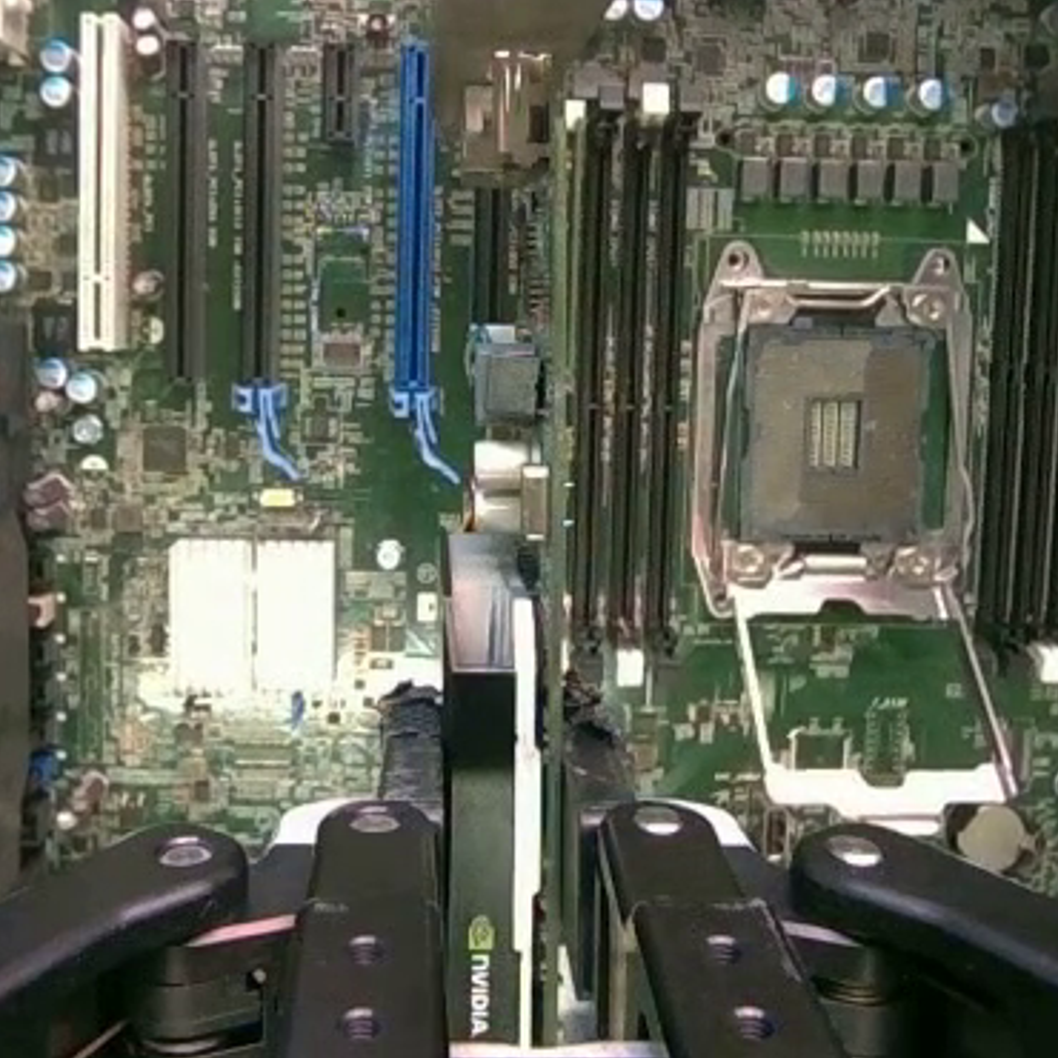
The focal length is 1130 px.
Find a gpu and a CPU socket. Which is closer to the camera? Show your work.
Gpu: pixel (487, 830), depth ~ 12.9 cm
CPU socket: pixel (827, 430), depth ~ 30.7 cm
Depths: 12.9 < 30.7
Closer: gpu
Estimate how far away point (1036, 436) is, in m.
0.305
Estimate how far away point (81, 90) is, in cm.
28.8
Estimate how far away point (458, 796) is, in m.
0.129
